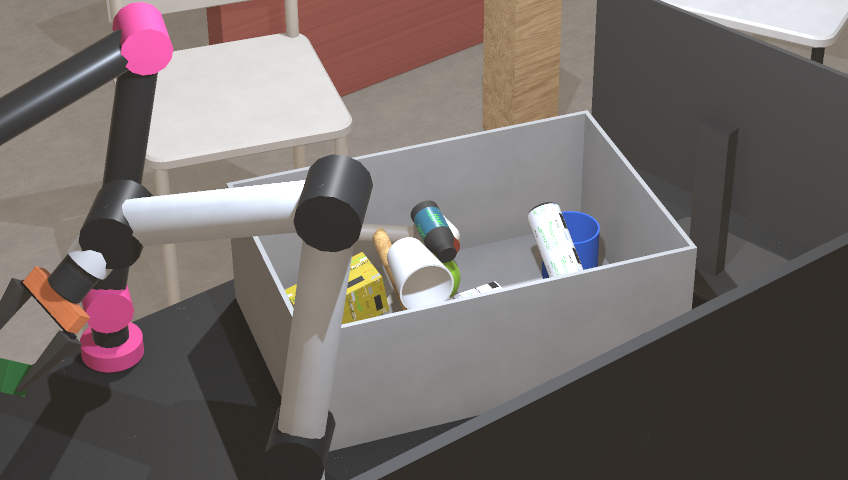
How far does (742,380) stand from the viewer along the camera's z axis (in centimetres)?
280.4

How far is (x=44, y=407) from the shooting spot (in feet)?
9.727

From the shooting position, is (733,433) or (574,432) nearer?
(574,432)

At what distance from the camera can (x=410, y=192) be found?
317.1 cm

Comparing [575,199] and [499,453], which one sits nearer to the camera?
[499,453]

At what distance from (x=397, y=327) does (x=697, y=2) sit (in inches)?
76.94

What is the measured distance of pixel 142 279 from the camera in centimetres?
445.1

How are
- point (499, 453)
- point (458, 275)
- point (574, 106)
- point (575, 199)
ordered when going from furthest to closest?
point (574, 106)
point (575, 199)
point (458, 275)
point (499, 453)

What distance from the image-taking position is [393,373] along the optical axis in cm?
283.9

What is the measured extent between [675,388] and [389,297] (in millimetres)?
520

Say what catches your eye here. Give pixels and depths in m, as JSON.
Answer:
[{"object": "cup", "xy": [418, 274], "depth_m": 3.014}, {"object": "can", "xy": [553, 239], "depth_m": 3.075}]

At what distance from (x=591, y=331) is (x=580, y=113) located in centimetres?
43.6

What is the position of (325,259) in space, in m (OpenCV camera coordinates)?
(-0.122, 0.024, 2.481)

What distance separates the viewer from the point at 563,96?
199.26 inches

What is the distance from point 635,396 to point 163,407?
73.4 centimetres

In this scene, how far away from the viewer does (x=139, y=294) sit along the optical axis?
440.7cm

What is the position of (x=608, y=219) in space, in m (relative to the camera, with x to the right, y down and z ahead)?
(0.296, -0.033, 3.200)

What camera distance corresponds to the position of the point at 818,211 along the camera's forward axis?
3021mm
